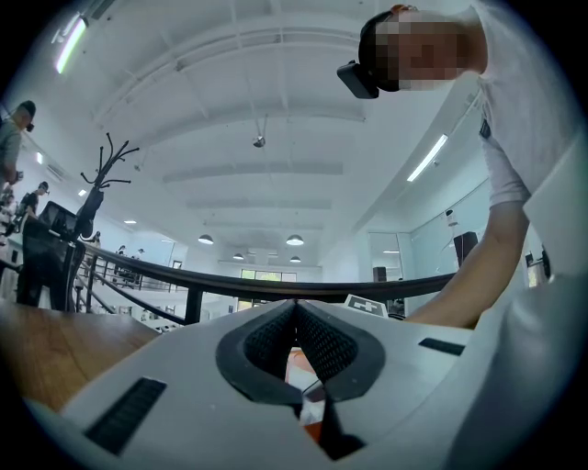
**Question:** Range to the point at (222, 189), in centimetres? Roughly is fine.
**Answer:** 440 centimetres

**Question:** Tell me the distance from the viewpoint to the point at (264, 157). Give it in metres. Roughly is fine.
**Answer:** 3.23 metres

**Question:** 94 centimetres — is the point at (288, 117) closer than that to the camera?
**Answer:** no

